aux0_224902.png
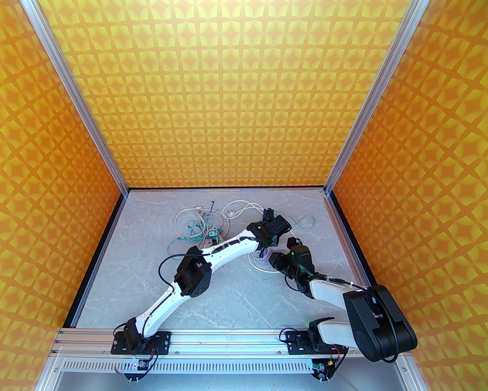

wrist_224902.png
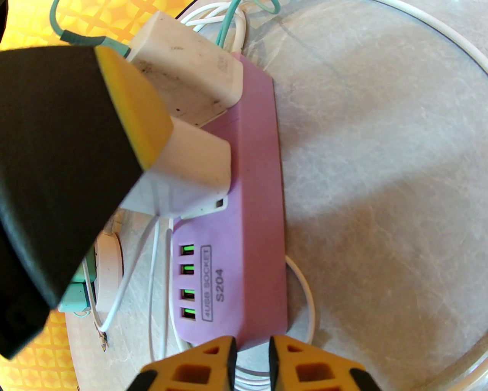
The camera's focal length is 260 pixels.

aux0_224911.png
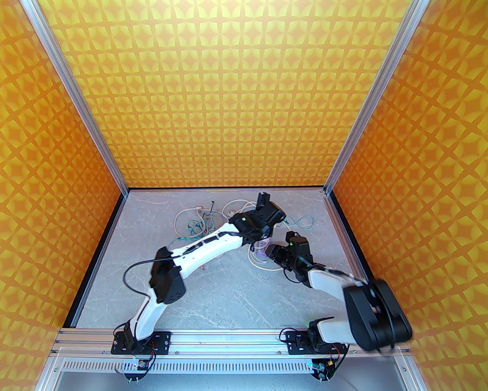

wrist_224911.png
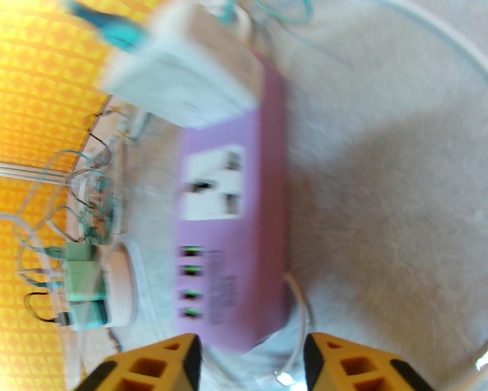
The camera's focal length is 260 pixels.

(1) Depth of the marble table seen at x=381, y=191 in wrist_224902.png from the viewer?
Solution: 9.6 cm.
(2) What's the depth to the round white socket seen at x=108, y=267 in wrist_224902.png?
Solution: 23.3 cm.
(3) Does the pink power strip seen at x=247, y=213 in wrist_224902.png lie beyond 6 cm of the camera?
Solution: Yes.
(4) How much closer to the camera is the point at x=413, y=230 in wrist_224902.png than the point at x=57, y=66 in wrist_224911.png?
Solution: 25.1 cm.
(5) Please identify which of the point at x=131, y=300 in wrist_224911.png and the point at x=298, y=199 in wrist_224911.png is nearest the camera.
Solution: The point at x=298, y=199 in wrist_224911.png.
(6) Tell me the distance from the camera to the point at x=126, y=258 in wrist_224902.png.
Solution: 24.4 cm.
